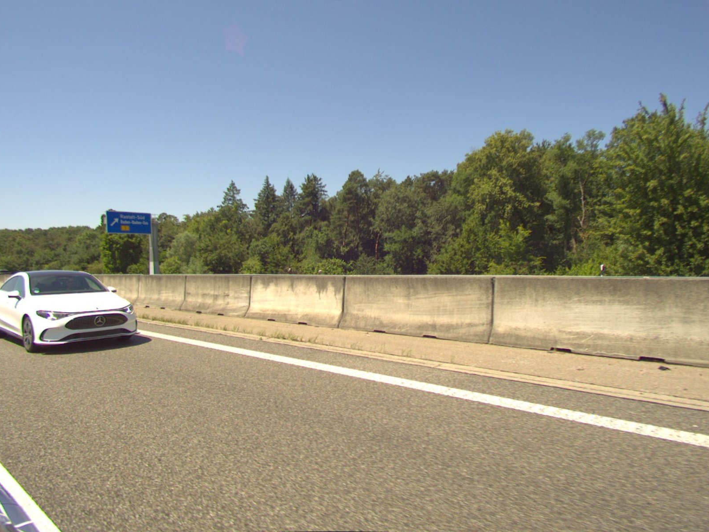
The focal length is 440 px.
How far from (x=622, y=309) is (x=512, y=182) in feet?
183

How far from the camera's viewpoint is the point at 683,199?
73.7 feet

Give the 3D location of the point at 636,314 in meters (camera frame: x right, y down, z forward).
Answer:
(4.11, 0.69, 6.63)

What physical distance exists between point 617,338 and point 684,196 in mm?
24068

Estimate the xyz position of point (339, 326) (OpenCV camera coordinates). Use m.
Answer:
(-0.35, 1.33, 9.96)

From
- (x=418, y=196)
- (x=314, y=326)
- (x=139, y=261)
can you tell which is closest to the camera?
(x=314, y=326)

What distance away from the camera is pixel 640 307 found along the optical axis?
260 inches

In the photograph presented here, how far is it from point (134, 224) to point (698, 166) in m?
57.0

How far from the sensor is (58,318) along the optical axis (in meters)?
10.7

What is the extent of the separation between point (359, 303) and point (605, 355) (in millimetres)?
4790

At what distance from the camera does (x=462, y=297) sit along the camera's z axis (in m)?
8.33

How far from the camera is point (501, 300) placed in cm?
786

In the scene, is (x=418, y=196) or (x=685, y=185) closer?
(x=685, y=185)

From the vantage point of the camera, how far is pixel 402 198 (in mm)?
72814

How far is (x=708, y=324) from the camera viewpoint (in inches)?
241

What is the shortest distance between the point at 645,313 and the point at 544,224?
6079cm

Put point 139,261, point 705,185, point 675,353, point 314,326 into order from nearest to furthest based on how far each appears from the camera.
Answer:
point 675,353 < point 314,326 < point 705,185 < point 139,261

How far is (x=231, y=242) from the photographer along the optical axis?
6250 centimetres

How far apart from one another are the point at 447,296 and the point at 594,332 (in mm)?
2514

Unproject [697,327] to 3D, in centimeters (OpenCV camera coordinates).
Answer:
(468, 81, 621)

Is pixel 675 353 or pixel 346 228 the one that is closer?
pixel 675 353

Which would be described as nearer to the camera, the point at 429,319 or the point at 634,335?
the point at 634,335

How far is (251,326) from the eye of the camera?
10.9 m
